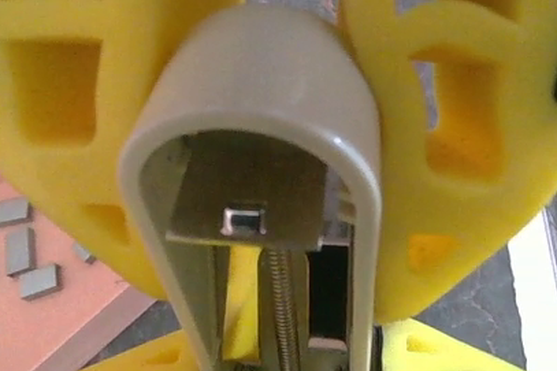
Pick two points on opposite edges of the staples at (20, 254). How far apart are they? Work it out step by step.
Real span ≈ 2.3 cm
Edges: (20, 229), (20, 273)
Span in the image = 273 - 229 = 44 px
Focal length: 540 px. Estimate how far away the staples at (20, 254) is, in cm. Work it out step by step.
Distance from the camera = focal length × real span / span in the image = 540 × 2.3 / 44 = 28.2 cm
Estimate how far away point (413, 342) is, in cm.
8.1
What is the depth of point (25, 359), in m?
0.250
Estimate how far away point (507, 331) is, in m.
0.217
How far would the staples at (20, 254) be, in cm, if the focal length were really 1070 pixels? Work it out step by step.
Distance from the camera = focal length × real span / span in the image = 1070 × 2.3 / 44 = 55.9 cm
